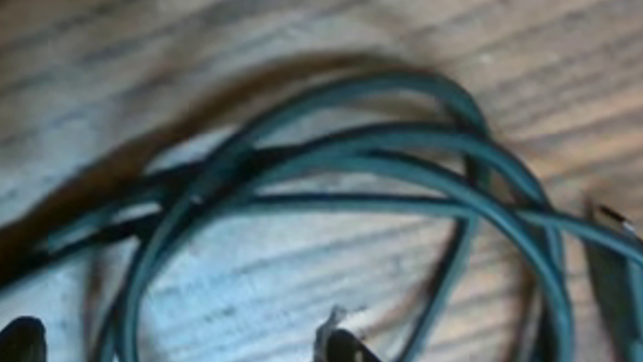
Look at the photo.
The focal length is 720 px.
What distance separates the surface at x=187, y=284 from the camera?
13.2 centimeters

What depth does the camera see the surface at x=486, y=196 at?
13.9 centimeters

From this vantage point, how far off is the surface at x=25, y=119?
10.6 centimeters

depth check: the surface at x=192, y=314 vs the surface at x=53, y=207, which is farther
the surface at x=192, y=314

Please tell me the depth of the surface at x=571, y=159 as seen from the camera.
14.9 centimeters

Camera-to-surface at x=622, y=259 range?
16.3 centimeters

